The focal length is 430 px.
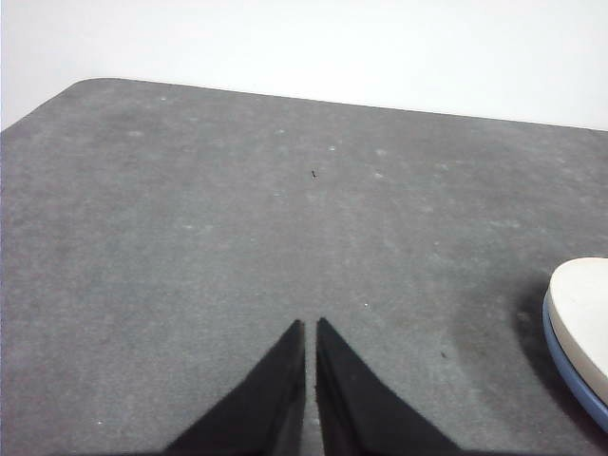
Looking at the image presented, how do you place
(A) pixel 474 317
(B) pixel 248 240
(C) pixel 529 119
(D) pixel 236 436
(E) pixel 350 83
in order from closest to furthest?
(D) pixel 236 436, (A) pixel 474 317, (B) pixel 248 240, (E) pixel 350 83, (C) pixel 529 119

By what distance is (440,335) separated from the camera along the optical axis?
0.292 metres

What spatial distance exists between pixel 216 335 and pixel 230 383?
0.036 m

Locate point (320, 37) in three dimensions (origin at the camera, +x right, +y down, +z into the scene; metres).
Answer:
(0.014, -0.292, 0.661)

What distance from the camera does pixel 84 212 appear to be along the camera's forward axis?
0.363 meters

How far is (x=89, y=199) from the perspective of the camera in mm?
379

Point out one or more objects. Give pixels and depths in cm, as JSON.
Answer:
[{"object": "blue plate", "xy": [570, 373], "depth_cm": 24.2}, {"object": "white plate", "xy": [584, 308], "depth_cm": 27.0}]

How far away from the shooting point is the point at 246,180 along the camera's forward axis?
44.7 centimetres

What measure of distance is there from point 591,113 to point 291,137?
557 millimetres

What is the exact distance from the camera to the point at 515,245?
1.324 ft

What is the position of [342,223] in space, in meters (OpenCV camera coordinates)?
(0.029, -0.004, 0.399)

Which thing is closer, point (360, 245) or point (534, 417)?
point (534, 417)

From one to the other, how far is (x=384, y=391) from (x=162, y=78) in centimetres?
70.1

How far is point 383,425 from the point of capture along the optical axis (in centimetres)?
7.2

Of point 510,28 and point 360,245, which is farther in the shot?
point 510,28

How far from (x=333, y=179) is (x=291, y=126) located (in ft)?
0.521

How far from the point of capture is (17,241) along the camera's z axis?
0.321 meters

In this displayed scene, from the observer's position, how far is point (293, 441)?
0.098 meters
